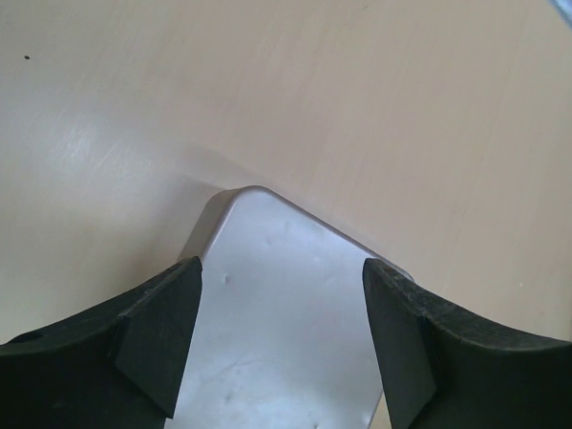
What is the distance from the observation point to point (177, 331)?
0.386 feet

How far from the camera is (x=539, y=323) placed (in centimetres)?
49.6

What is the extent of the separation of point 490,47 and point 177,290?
495mm

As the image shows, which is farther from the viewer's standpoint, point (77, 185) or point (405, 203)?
point (405, 203)

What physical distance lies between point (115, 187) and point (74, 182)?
0.026 meters

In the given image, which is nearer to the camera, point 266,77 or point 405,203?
point 266,77

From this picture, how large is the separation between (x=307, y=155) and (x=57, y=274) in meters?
0.219

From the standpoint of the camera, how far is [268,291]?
254mm

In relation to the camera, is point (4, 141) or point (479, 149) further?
point (479, 149)

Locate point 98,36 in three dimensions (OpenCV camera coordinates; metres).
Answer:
(-0.133, -0.126, 0.270)

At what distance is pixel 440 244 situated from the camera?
415mm

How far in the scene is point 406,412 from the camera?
0.300 ft

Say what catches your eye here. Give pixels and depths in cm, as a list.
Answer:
- tin (275, 305): 25.6 cm

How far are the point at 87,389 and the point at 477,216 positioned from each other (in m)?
0.460

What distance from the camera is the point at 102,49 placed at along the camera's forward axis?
0.271 meters

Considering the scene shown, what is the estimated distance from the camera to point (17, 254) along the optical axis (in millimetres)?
251

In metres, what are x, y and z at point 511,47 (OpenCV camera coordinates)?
(0.288, -0.214, 0.470)

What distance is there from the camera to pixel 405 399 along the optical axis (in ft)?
0.303
